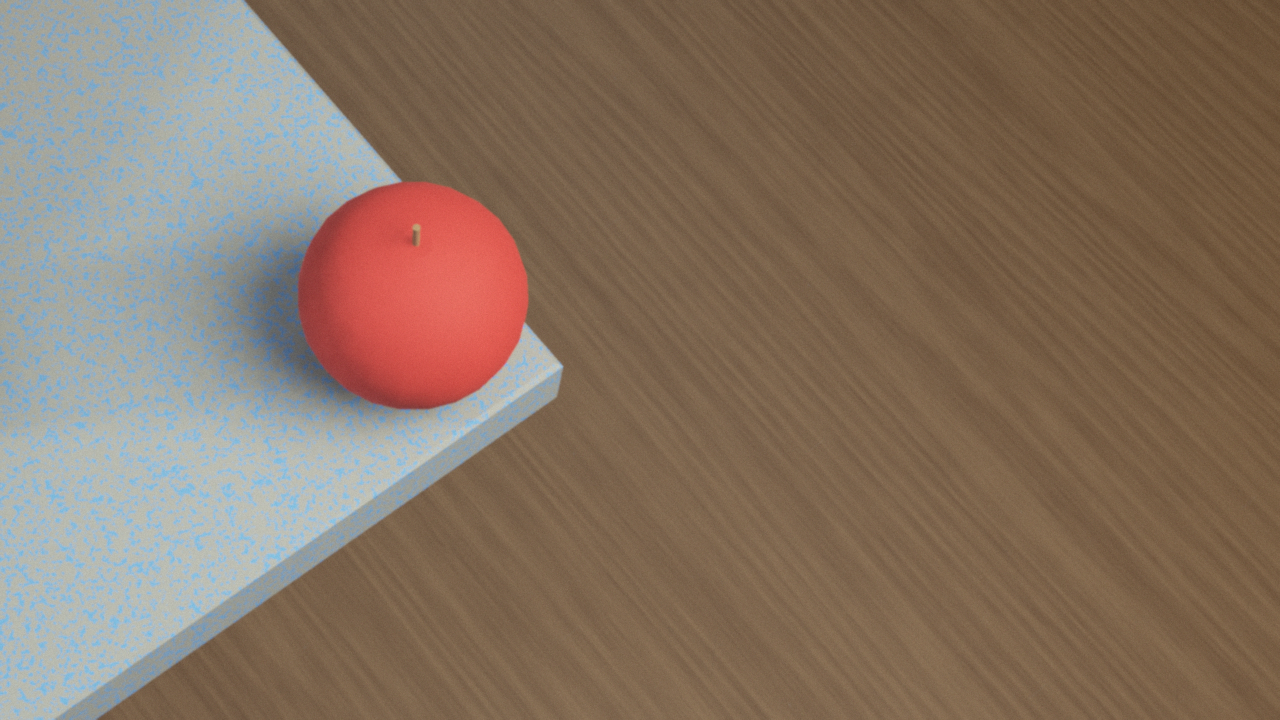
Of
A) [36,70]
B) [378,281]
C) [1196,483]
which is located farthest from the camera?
[1196,483]

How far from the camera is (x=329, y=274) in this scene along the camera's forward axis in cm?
59.4

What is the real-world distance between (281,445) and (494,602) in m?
0.995

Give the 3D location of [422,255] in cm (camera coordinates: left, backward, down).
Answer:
(7.1, -59.0, -3.4)

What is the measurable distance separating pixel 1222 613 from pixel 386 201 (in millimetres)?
1294

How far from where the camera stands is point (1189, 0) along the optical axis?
202.4cm

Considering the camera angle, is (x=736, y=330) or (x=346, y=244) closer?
(x=346, y=244)

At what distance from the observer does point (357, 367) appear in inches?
23.54

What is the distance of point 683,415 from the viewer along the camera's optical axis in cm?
171.5

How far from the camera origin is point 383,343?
1.933 feet

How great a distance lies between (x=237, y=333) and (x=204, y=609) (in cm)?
10.3

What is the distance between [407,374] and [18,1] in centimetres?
24.0

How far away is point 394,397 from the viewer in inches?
23.88

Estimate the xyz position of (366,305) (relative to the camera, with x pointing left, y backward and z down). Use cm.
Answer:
(8.8, -58.7, -1.8)

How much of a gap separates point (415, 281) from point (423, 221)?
2.2 cm

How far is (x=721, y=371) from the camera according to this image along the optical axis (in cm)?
174.1

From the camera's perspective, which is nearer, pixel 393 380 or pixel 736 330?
pixel 393 380

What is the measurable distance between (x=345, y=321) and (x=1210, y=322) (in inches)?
55.80

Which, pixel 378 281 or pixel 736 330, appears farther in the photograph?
pixel 736 330

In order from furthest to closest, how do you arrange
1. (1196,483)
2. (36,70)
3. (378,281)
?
1. (1196,483)
2. (36,70)
3. (378,281)

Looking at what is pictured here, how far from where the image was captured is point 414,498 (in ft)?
5.390

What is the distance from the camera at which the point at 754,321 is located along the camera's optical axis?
1.770 metres

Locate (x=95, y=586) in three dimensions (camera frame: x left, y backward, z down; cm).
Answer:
(18.0, -60.1, 7.5)
